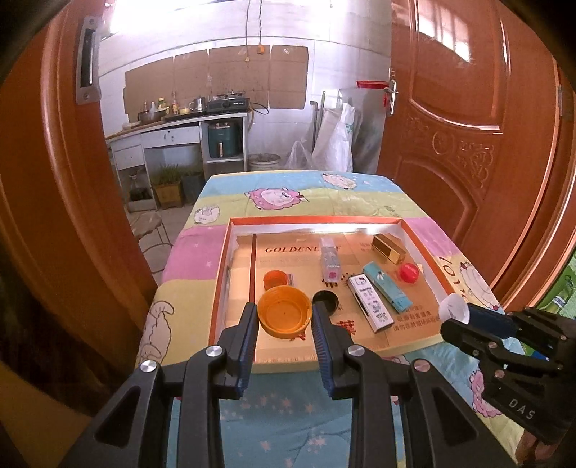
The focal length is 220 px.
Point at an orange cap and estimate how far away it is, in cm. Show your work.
Pixel: (284, 316)
Edge pixels: (284, 284), (284, 339)
Size in the image = 339 - 284 = 55 px
True size ≈ 3.1 cm
Depth = focal length · true size / size in the image = 220 · 3.1 / 55 = 12.4 cm
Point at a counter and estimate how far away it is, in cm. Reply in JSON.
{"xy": [225, 109], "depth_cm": 126.7}
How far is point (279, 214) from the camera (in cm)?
41.4
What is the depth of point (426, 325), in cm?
22.6
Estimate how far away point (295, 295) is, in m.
0.125
